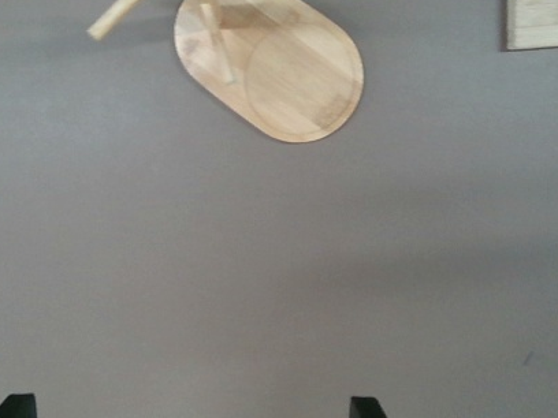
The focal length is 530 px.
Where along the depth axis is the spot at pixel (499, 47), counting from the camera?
The depth is 61 cm.

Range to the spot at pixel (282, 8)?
That's 58 cm.

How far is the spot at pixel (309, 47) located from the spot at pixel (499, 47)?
About 21 cm, straight-line.

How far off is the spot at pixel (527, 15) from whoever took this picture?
59 cm.

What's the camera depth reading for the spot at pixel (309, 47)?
59 cm from the camera.

